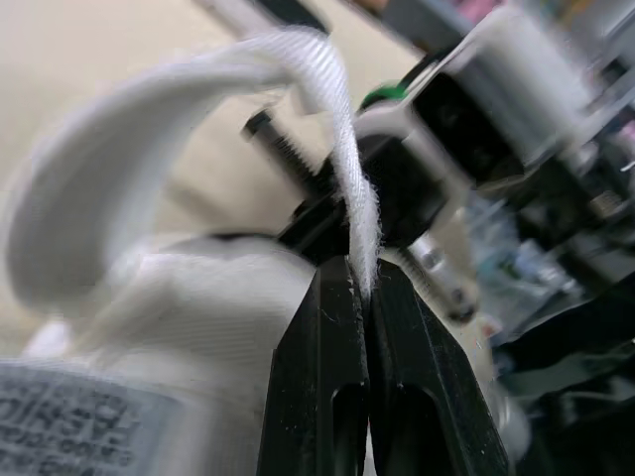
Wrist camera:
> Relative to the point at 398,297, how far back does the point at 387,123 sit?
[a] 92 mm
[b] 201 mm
[a]
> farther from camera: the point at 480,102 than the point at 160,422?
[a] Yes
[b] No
[a]
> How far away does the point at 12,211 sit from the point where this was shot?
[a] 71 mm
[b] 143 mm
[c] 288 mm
[a]
